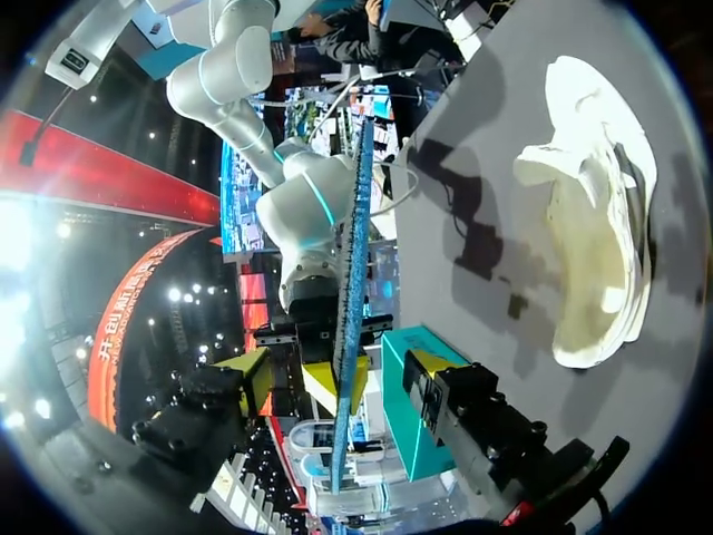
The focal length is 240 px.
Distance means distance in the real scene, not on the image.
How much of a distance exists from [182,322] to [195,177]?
3122 mm

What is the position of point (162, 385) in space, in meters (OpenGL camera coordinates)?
(-3.576, -2.257, -3.002)

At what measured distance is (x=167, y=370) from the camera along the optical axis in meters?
3.257

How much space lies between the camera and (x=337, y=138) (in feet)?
8.005

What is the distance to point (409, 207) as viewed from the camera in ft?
2.546

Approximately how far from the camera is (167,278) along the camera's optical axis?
3.566 meters

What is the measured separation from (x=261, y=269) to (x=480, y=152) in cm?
588.6

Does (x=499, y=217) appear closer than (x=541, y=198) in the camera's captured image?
No

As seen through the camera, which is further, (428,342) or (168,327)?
(168,327)

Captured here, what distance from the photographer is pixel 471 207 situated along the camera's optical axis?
1.338ft

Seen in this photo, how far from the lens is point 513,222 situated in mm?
296

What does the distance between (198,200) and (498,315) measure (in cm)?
516.6

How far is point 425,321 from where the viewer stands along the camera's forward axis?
0.709 metres

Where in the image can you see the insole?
[354, 256]

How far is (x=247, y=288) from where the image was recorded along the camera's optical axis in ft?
18.634

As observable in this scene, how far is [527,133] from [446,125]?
10.16 inches

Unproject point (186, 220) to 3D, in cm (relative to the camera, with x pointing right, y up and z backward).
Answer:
(-315.8, 90.9, -373.0)

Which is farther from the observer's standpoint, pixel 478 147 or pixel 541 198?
pixel 478 147
